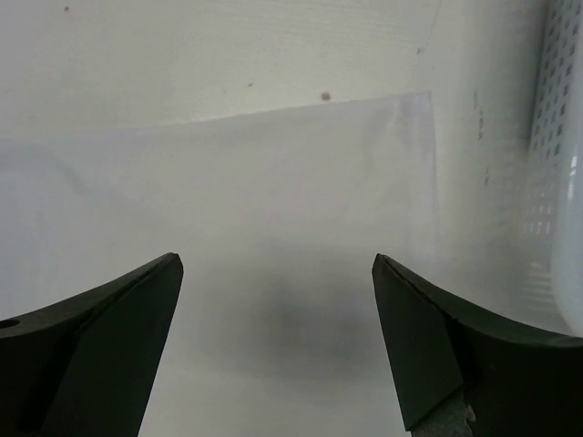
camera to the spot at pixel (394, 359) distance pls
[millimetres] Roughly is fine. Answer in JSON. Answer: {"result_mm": 121}
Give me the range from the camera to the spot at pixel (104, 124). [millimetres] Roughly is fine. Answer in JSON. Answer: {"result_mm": 267}
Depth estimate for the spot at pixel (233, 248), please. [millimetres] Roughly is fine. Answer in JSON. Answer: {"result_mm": 262}
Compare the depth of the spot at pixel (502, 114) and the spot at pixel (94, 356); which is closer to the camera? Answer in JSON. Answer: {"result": "spot at pixel (94, 356)"}
